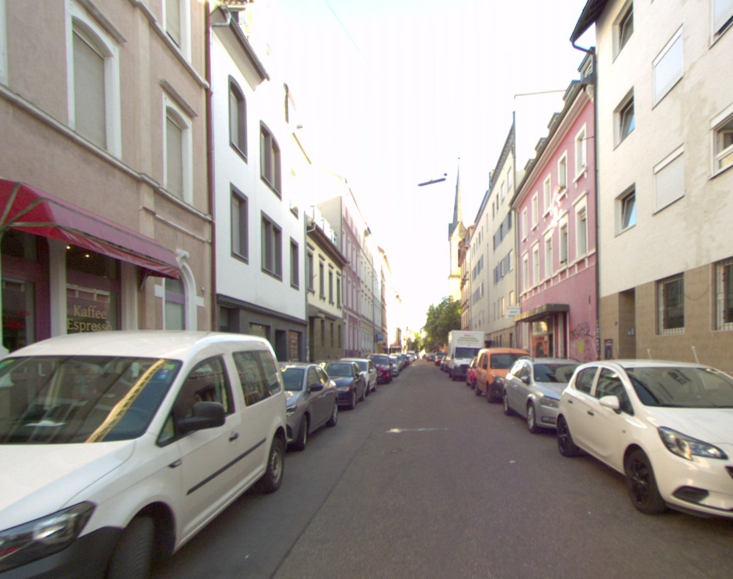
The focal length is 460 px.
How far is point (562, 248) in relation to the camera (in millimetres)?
19643

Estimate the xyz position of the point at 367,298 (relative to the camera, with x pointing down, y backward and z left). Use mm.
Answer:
(992, -48601, -406)

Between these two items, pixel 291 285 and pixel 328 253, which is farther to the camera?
pixel 328 253

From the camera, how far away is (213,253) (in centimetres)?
1359

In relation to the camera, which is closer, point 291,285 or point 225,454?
point 225,454

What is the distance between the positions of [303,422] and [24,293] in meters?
4.75

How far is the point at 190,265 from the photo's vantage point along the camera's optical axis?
41.4 ft

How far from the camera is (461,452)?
7.41 meters

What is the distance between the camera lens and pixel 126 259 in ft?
28.3

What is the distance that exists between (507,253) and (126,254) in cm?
2830

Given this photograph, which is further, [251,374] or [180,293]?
[180,293]

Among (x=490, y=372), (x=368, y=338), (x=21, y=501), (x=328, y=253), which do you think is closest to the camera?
(x=21, y=501)

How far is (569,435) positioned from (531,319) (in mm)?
16394

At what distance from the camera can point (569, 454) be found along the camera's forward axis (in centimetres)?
597

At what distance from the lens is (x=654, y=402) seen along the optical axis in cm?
605

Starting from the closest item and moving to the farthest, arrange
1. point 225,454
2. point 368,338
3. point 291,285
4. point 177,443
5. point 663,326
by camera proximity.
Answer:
point 177,443 < point 225,454 < point 663,326 < point 291,285 < point 368,338

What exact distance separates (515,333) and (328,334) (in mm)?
11748

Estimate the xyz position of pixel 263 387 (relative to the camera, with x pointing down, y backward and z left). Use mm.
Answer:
(1148, -5512, 1155)

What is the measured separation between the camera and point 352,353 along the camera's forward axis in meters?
37.4

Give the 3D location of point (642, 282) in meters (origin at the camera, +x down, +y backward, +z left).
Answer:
(-0.25, -11.93, -7.69)

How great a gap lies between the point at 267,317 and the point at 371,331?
33826 mm

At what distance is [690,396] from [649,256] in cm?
754

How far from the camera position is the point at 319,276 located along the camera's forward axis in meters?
27.1
